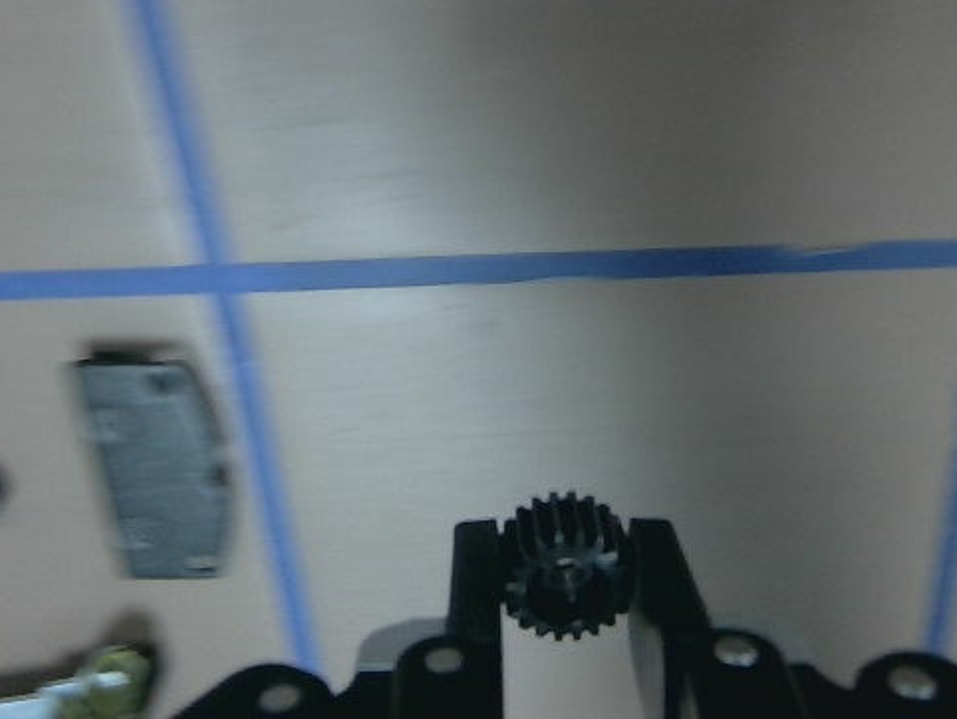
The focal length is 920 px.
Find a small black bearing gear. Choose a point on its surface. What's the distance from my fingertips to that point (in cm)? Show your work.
Where the fingertips would meet: pixel (563, 576), depth ≈ 16.0 cm
Small black bearing gear: pixel (568, 551), depth ≈ 14.7 cm
Forward = object depth − fingertip depth = 14.7 − 16.0 = -1.3 cm
Right of the fingertips ≈ 0.0 cm
Down from the fingertips ≈ -0.9 cm
Distance = √(forward² + right² + down²) = √((-1.3)² + 0.0² + (-0.9)²) = 1.6 cm
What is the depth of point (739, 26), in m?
0.255
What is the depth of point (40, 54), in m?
0.254
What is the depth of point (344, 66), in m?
0.257
